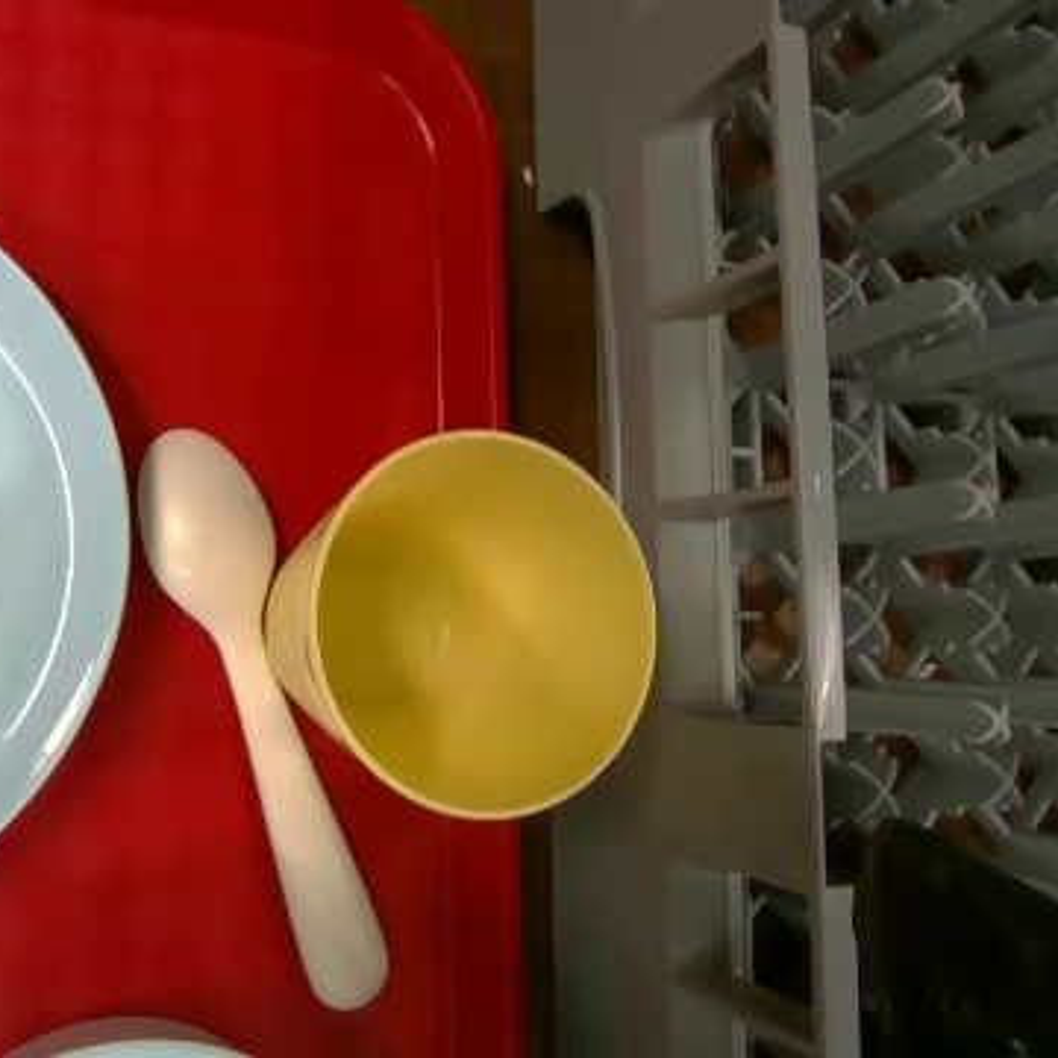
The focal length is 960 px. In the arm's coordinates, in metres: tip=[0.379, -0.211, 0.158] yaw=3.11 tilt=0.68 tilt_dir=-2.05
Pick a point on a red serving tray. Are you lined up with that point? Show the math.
Red serving tray: pixel (221, 160)
Going straight down, the gripper lands at: (190, 745)
Offset right in the image: about 0.001 m
Offset up in the image: about 0.161 m
Image right, in the arm's axes = (cos(yaw), sin(yaw)) = (cos(3.11), sin(3.11)) = (-1.000, 0.032)
Image up, in the arm's axes = (-sin(yaw), cos(yaw)) = (-0.032, -1.000)
Move = offset right * image right + offset up * image up = 0.001 * (-1.000, 0.032) + 0.161 * (-0.032, -1.000) = (-0.006, -0.161) m
Goal = tip + move = (0.379, -0.211) + (-0.006, -0.161) = (0.373, -0.372) m
Length of the move = sqrt((-0.006)^2 + (-0.161)^2) = 0.161 m
Lined up (within 0.02 m)? 0.161 >= 0.02, so no
